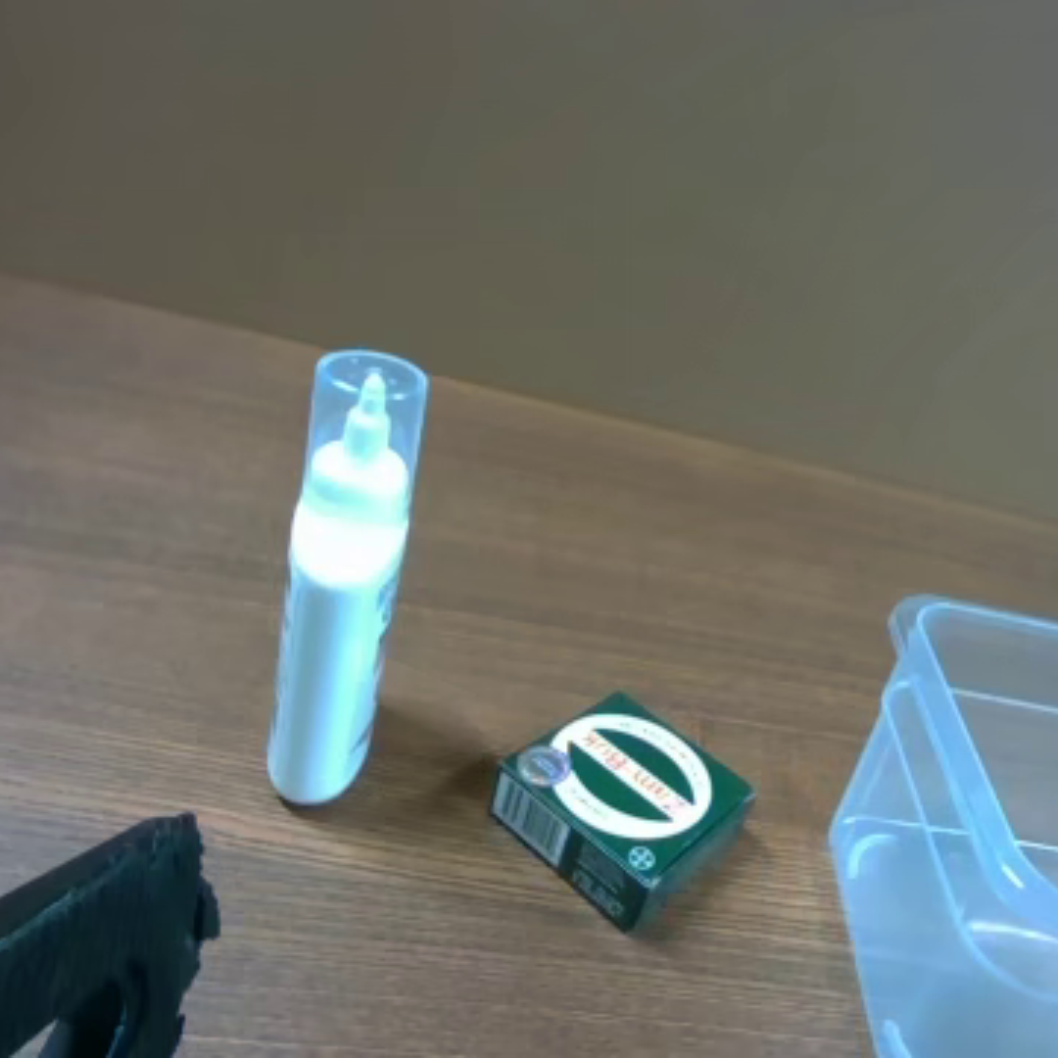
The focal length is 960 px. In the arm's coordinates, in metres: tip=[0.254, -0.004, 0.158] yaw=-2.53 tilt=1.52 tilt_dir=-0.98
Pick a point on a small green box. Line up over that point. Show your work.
Small green box: at (624, 806)
Spot straight below the gripper: below the image
Error right in the image ≈ 0.028 m
Error up in the image ≈ 0.153 m
Image right, in the arm's axes = (cos(yaw), sin(yaw)) = (cos(-2.53), sin(-2.53)) = (-0.819, -0.574)
Image up, in the arm's axes = (-sin(yaw), cos(yaw)) = (0.574, -0.819)
Move = error right · image right + error up · image up = 0.028 · (-0.819, -0.574) + 0.153 · (0.574, -0.819) = (0.065, -0.141) m
Goal = tip + move = (0.254, -0.004) + (0.065, -0.141) = (0.319, -0.145) m
Distance to move = √(0.065² + (-0.141)²) = 0.155 m
Lined up before moving (within 0.02 m)? 0.155 ≥ 0.02, so no
